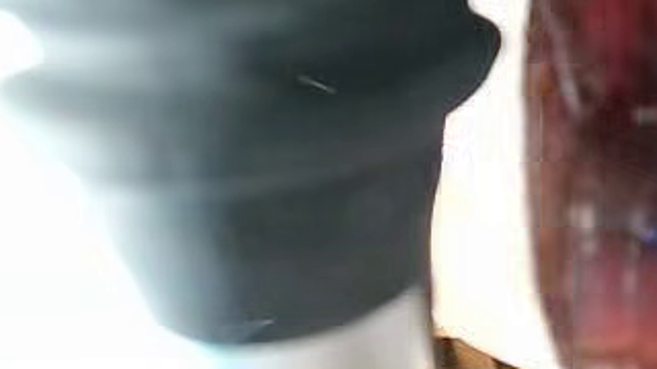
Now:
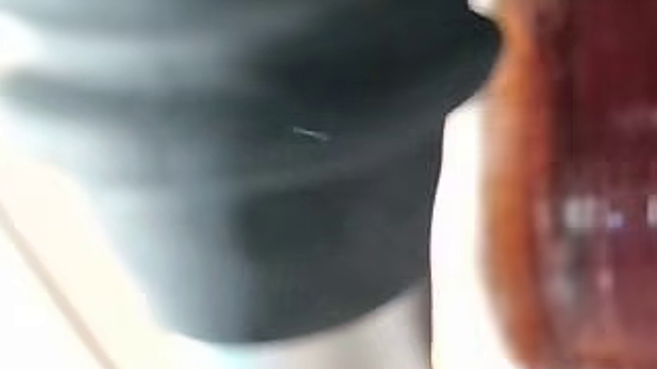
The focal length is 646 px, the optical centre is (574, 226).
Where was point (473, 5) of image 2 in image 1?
on the gripper
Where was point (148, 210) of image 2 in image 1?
on the gripper
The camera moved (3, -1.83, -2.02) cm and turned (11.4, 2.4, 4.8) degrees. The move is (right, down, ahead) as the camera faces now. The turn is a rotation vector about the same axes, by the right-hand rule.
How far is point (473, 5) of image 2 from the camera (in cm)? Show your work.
Same point in image 1: it moves with the camera, so can't triangulate
Estimated depth: about 6.2 cm
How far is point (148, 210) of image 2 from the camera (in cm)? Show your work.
Same point in image 1: it moves with the camera, so can't triangulate
Estimated depth: about 5.8 cm
